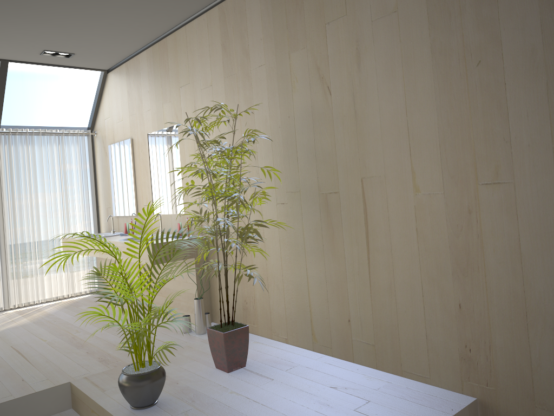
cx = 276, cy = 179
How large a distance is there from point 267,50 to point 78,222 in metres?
3.78

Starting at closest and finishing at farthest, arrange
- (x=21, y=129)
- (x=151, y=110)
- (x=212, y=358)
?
(x=212, y=358)
(x=151, y=110)
(x=21, y=129)

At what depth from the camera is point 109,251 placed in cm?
270

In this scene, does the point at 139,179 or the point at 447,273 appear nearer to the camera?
the point at 447,273

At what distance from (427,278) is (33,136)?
4967 mm

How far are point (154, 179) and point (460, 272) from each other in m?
3.44

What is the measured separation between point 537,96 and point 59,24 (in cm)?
387

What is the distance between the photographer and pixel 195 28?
4293mm

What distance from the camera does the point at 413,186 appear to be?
2664 mm

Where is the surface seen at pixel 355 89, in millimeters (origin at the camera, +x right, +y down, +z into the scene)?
(480, -553, 2943)

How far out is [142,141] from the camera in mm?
5219

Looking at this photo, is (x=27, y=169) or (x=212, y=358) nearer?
(x=212, y=358)

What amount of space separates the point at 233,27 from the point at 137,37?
137cm

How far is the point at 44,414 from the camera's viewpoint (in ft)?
9.86

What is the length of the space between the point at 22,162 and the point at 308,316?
163 inches

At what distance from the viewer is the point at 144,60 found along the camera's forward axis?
16.7ft

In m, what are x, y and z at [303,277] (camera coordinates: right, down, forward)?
(0.18, 0.69, 3.37)

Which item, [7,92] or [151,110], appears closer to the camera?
[151,110]

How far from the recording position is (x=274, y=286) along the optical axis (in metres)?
3.62

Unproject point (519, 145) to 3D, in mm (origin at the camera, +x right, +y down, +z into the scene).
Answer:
(1124, -157, 2223)

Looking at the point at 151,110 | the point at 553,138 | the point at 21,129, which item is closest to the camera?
the point at 553,138

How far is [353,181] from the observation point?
2.99 meters

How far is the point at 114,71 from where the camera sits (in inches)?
224
